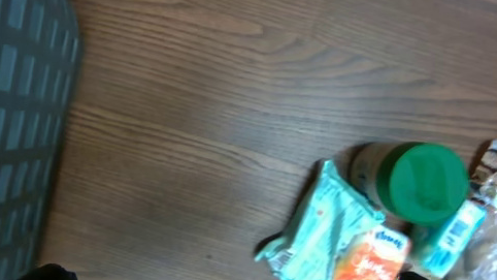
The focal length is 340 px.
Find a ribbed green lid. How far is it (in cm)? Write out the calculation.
Position in the image: (422, 174)
Edges: (377, 183), (468, 183)
Apparent span = 468 - 377 = 91 px
Physical span ≈ 6.9 cm
Distance = focal length × physical span / apparent span = 340 × 6.9 / 91 = 25.8 cm
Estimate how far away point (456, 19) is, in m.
0.338
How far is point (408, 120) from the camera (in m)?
0.343
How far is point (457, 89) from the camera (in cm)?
34.2
